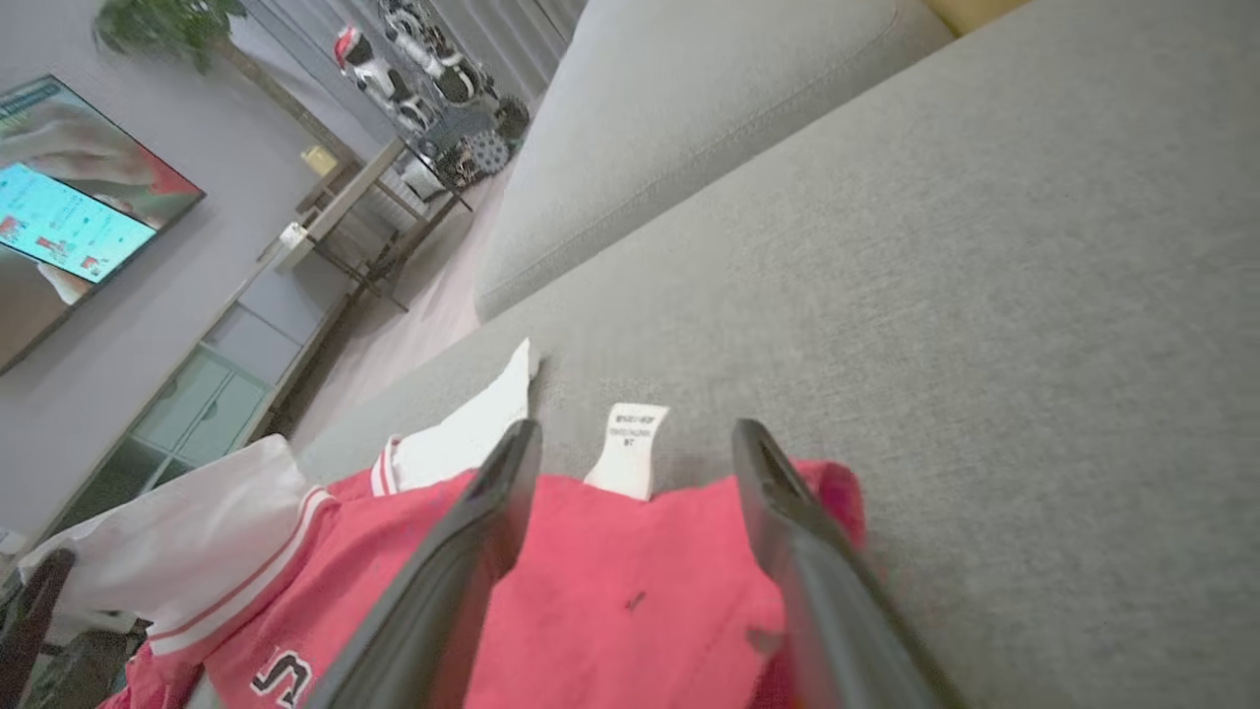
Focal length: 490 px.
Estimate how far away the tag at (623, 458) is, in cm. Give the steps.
Actual size ≈ 3.1 cm
Edges: (617, 493), (634, 403)
Apparent size = √((634 - 617)² + (493 - 403)²) = 92 px
Depth = focal length × actual size / apparent size = 490 × 3.1 / 92 = 16.5 cm
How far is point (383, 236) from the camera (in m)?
3.094
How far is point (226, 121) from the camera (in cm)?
256.8
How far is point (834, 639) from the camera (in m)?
0.063
